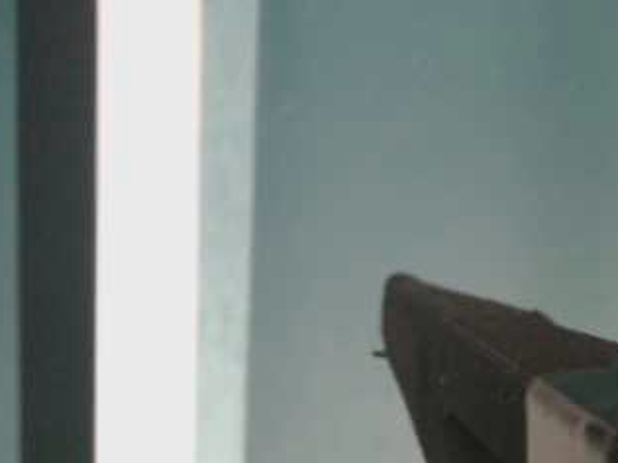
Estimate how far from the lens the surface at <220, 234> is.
21.2cm
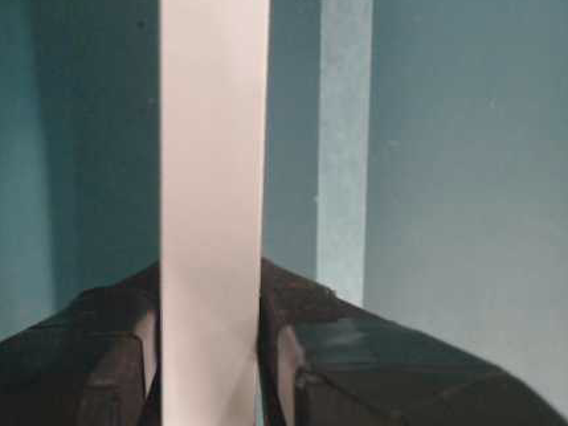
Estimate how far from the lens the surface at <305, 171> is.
18.7cm
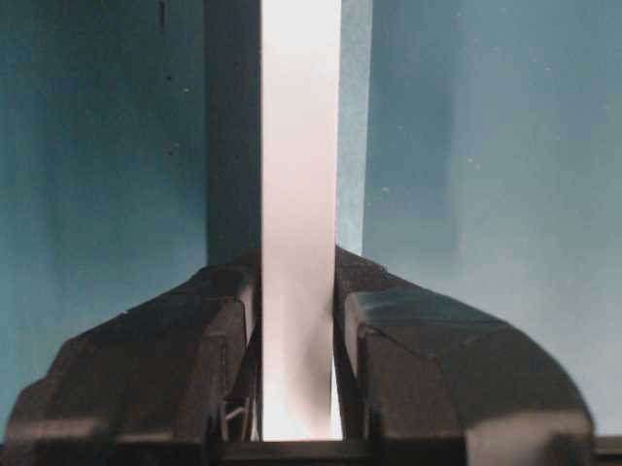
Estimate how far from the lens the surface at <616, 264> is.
16.3cm
